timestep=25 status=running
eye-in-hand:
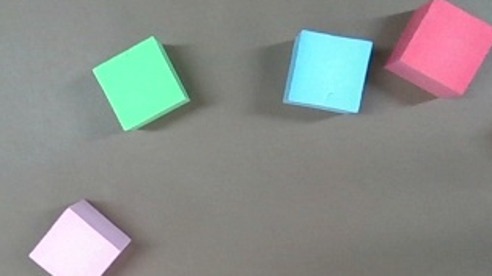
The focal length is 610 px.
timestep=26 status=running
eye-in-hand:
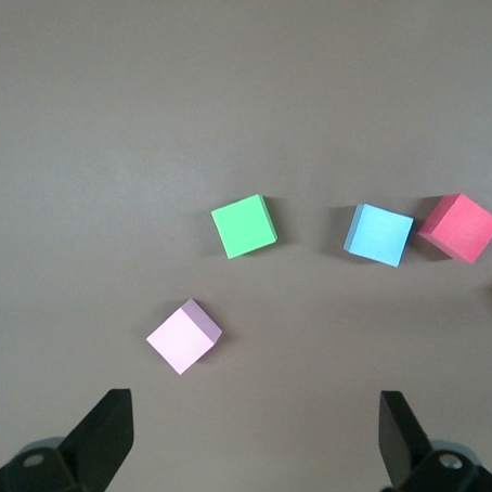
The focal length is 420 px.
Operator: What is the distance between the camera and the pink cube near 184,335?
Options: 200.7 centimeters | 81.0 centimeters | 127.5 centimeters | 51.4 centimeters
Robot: 51.4 centimeters
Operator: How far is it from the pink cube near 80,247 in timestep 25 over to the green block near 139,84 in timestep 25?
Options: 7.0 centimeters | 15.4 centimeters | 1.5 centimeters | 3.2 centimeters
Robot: 15.4 centimeters
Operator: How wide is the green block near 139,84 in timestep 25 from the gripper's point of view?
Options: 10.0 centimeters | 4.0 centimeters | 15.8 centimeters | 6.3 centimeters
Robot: 6.3 centimeters
